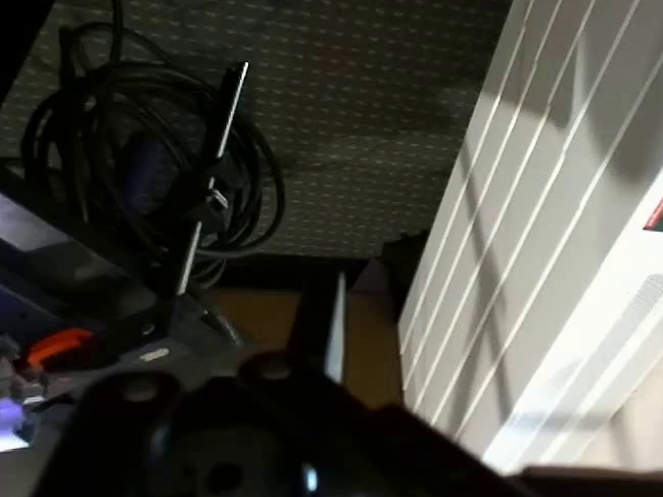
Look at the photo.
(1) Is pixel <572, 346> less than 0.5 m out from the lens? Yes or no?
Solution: No
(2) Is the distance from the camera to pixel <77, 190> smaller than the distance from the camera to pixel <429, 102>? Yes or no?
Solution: Yes
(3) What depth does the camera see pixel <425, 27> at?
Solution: ~1.158 m
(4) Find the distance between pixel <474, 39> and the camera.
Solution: ~1.175 m
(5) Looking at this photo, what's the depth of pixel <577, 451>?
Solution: ~0.853 m
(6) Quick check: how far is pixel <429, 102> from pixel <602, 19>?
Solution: ~0.636 m
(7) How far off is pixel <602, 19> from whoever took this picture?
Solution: ~0.649 m
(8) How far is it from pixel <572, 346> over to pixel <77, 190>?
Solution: ~0.459 m
